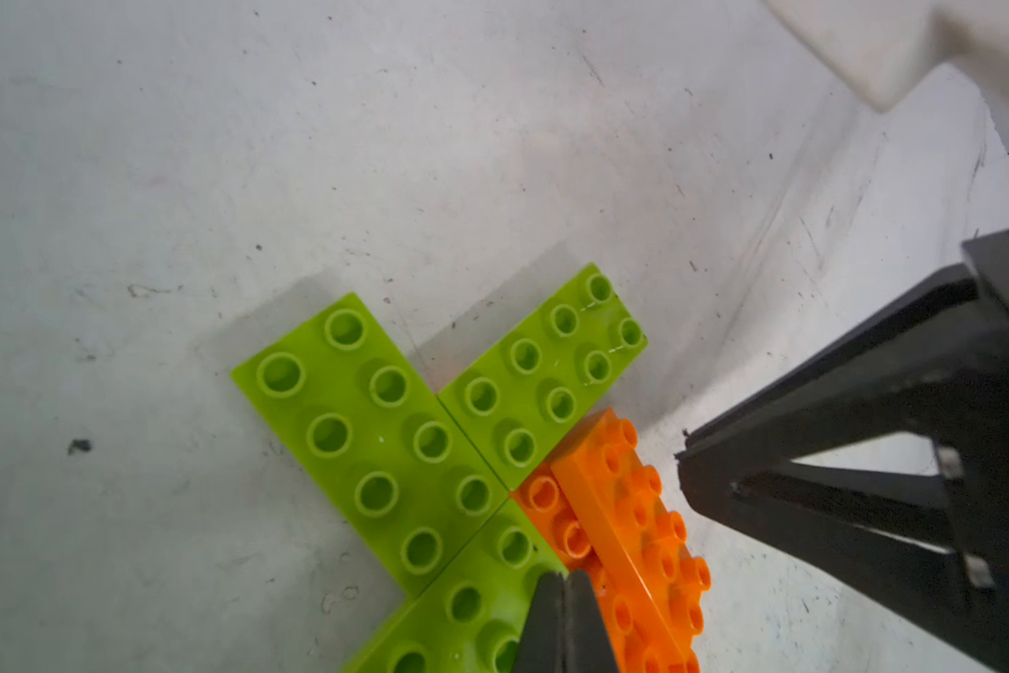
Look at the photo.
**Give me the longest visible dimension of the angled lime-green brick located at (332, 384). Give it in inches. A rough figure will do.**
around 2 in

